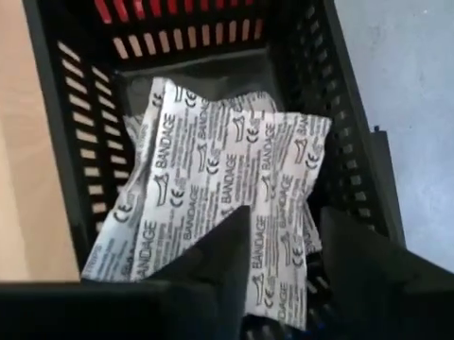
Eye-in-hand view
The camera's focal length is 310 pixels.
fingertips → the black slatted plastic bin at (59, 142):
83 mm
